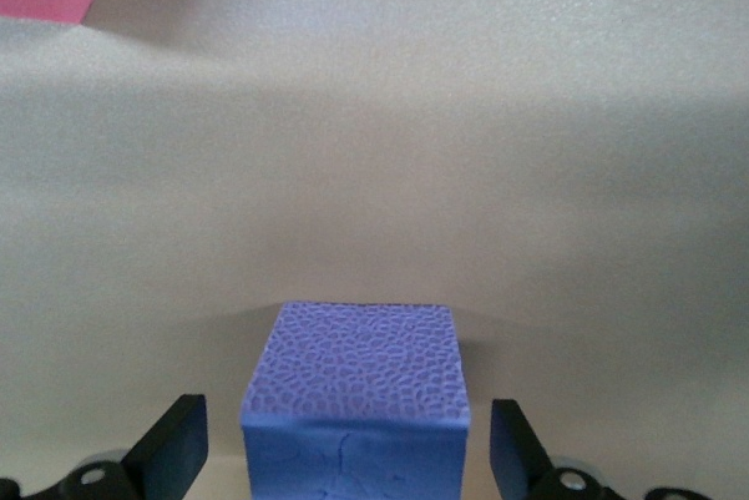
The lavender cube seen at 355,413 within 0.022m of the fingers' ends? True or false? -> false
